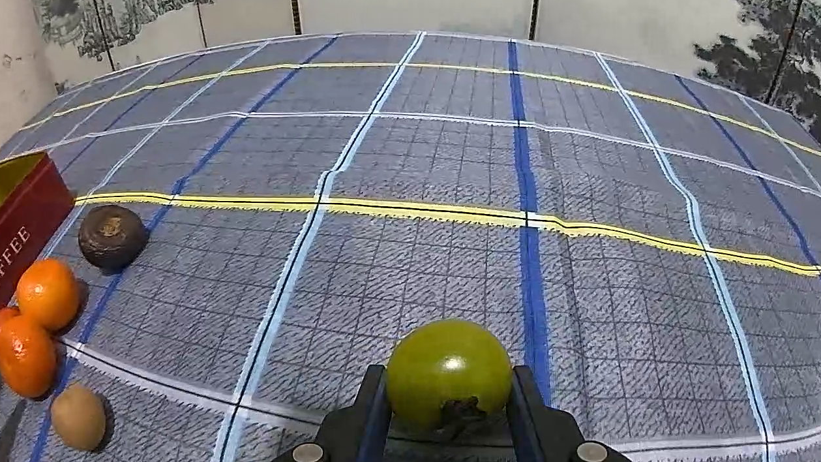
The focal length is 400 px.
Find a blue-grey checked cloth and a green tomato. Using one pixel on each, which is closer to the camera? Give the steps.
Blue-grey checked cloth: pixel (580, 156), depth ≈ 23.6 cm
Green tomato: pixel (448, 373), depth ≈ 9.9 cm
Compare the depths: 9.9 < 23.6
Answer: green tomato
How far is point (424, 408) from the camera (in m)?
0.099
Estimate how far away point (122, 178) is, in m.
0.224
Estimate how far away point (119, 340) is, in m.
0.138
